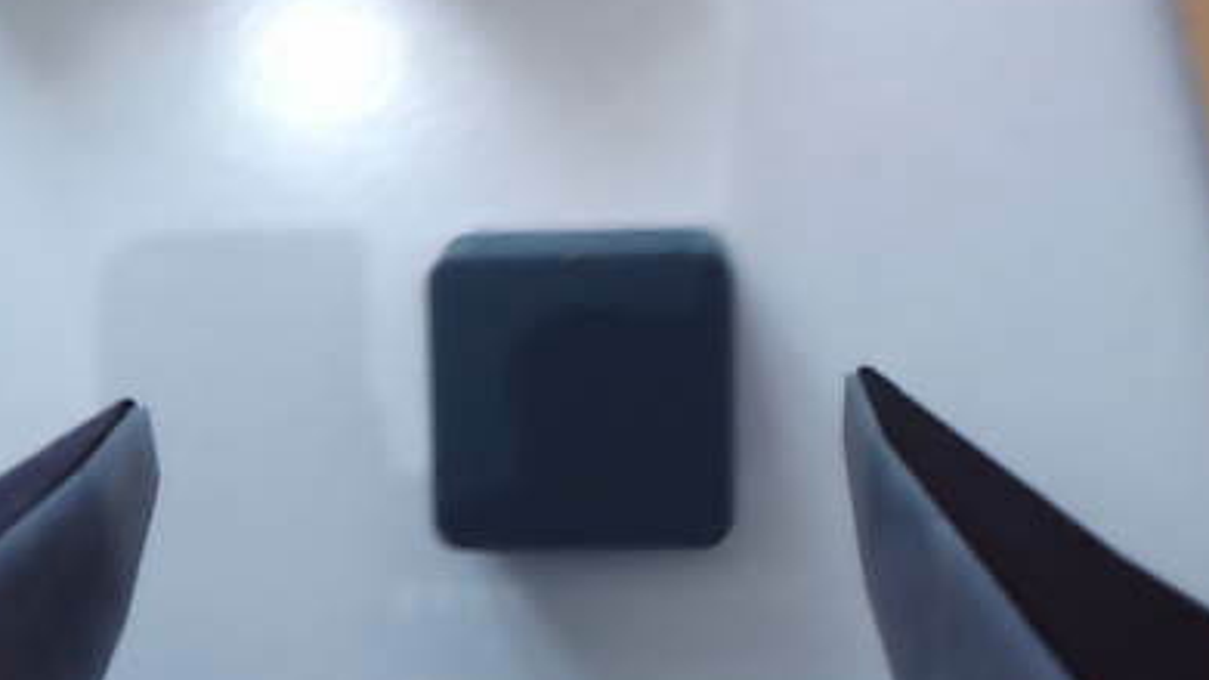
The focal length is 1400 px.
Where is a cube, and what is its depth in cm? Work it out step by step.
Position in the image: (576, 341)
Edges: (579, 234), (585, 546)
Apparent size = √((585 − 579)² + (546 − 234)²) = 312 px
Physical size ≈ 3.3 cm
Distance = focal length × physical size ÷ apparent size = 1400 × 3.3 ÷ 312 = 14.8 cm
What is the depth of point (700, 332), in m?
0.15
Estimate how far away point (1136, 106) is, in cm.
14.8
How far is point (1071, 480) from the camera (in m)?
0.15
